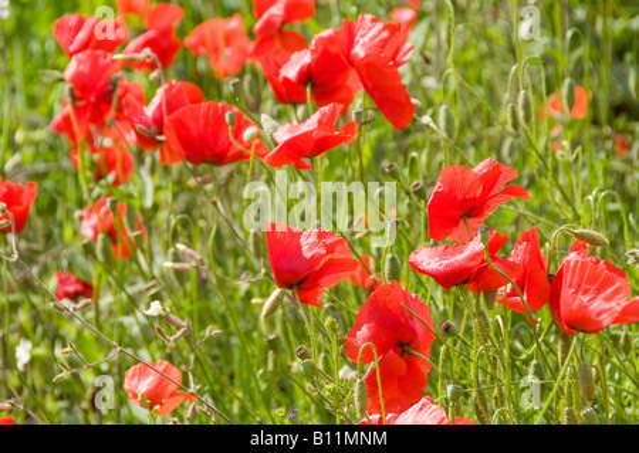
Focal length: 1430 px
<question>Along whichever side is longest, how long is the red poppy flower at pixel (392, 347)?</question>
<answer>0.068 metres.</answer>
<question>Need depth of the unopened flower bud at pixel (587, 381) from the camera.</question>
<answer>0.700 metres.</answer>
<question>wondering how long the green seed pod at pixel (361, 398) is</question>
<answer>0.019 metres.</answer>
<question>How far is the red poppy flower at pixel (392, 347) away from the unopened flower bud at pixel (587, 381)?</question>
<answer>0.113 metres.</answer>
